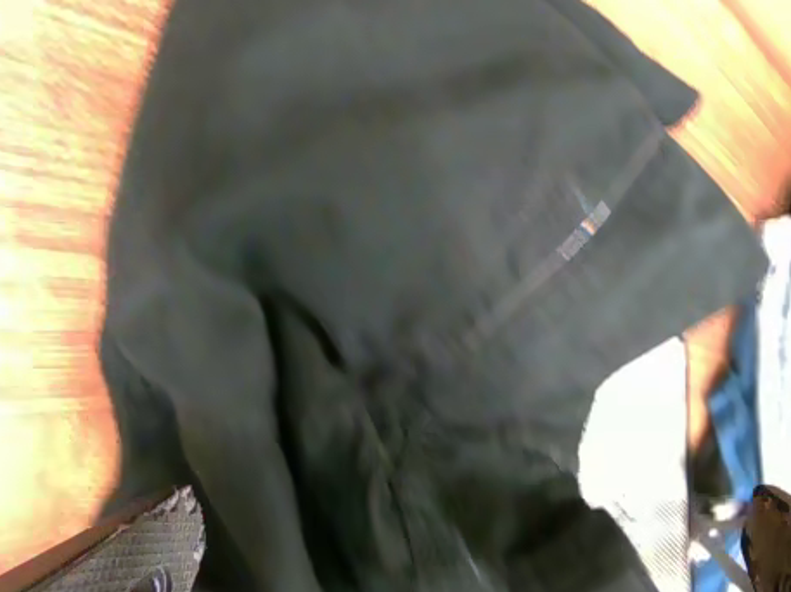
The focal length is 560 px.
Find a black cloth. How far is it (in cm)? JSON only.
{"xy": [424, 227], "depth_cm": 18.9}
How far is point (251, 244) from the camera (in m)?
0.169
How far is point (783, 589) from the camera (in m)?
0.083
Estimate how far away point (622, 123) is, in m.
0.215
